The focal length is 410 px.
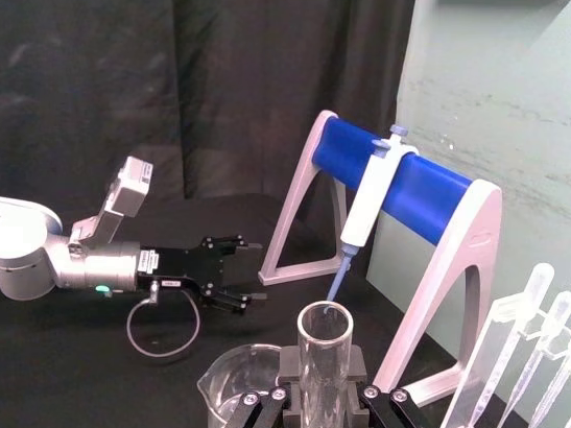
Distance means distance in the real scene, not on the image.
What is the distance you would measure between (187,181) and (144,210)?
115 millimetres

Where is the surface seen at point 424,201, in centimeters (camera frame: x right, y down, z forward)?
(14.0, -1.2, 41.5)

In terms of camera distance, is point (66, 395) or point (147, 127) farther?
point (147, 127)

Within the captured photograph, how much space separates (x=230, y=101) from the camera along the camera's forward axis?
873 millimetres

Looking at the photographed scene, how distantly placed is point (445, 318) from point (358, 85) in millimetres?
566

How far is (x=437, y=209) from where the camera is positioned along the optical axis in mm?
400

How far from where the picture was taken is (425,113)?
0.903 meters

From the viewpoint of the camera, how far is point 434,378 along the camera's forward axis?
1.622ft

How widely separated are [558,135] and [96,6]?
79.5cm

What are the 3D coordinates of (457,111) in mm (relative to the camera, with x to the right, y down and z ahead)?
(347, -207, 830)

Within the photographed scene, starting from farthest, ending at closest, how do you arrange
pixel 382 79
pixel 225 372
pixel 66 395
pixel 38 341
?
pixel 382 79, pixel 38 341, pixel 66 395, pixel 225 372

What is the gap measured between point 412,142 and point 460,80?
0.172 m

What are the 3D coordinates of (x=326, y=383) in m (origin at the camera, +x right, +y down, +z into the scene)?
(0.014, 0.057, 0.135)

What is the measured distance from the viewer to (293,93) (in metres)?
0.909

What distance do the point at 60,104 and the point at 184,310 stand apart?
44.8 cm

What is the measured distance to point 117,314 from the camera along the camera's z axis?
1.833 feet

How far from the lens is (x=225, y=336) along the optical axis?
0.543m

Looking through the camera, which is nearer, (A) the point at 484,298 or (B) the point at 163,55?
(A) the point at 484,298

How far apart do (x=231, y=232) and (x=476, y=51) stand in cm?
58.0

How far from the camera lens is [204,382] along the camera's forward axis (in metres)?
0.330

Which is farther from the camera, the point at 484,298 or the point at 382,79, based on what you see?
the point at 382,79

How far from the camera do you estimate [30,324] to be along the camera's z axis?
0.526 metres

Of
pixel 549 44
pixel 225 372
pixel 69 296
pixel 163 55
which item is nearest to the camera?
pixel 225 372
